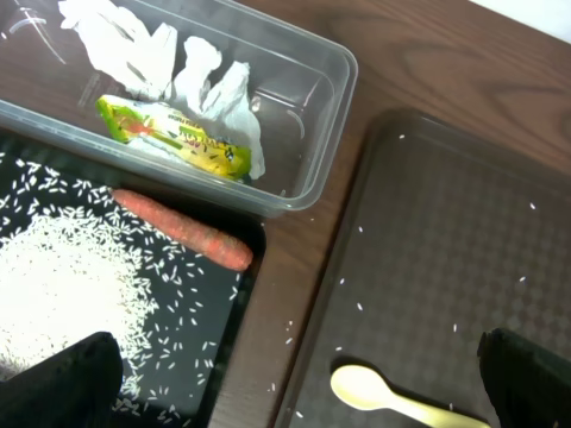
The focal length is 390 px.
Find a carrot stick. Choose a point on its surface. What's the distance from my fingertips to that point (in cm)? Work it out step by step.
Where the fingertips would meet: pixel (294, 351), depth ~ 9.5 cm
Carrot stick: pixel (201, 237), depth ~ 31.4 cm
Ahead = object depth - fingertip depth = 31.4 - 9.5 = 21.9 cm
Right of the fingertips ~ -7.7 cm
Down from the fingertips ~ -1.6 cm
Straight-line distance = sqrt(ahead**2 + right**2 + down**2) = sqrt(21.9**2 + (-7.7)**2 + (-1.6)**2) = 23.3 cm
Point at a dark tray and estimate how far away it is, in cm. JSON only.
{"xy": [483, 245], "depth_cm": 38.2}
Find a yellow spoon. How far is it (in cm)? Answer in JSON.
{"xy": [359, 386], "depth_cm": 32.7}
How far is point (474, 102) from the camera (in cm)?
41.5
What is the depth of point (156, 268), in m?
0.33
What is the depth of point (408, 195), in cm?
37.9
